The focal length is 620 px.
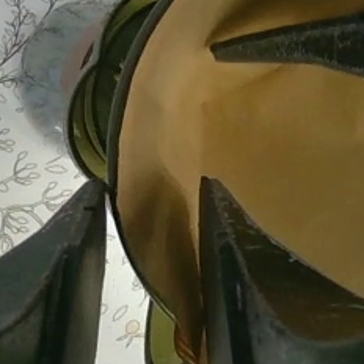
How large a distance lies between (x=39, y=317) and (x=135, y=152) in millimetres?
62

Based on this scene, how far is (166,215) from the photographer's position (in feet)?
0.468

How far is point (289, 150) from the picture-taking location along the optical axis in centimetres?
16.7

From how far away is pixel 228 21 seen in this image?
0.148 m

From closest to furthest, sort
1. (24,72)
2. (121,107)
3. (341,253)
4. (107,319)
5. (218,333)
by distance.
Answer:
(218,333), (121,107), (341,253), (24,72), (107,319)

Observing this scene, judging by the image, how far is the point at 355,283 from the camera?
152 millimetres

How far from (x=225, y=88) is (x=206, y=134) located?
14mm

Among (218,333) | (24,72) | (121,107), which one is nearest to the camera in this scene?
(218,333)

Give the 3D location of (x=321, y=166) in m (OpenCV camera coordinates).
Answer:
(0.037, -0.004, 0.166)

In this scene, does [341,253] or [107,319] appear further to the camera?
[107,319]

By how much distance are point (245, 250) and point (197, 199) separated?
57mm

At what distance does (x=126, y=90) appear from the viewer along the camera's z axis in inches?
4.87

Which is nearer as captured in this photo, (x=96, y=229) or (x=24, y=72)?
(x=96, y=229)

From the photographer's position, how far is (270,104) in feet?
0.546

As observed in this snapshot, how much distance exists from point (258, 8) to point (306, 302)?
0.089m

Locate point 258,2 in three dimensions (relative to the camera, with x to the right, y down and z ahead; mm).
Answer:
(18, -44, 146)

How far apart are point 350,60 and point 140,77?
0.042 meters

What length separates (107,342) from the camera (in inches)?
14.26

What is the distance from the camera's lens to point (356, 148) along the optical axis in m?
0.165

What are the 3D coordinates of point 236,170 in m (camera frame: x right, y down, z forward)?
(0.014, -0.003, 0.163)

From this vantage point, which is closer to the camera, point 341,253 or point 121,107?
point 121,107

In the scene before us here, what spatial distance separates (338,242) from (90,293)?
7.2 cm

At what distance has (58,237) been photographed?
0.347ft
